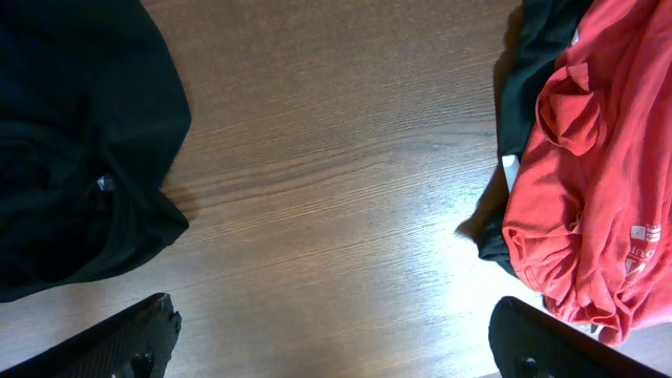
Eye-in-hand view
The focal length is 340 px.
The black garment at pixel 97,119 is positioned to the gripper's left.
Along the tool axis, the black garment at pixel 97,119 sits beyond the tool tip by 201 mm.
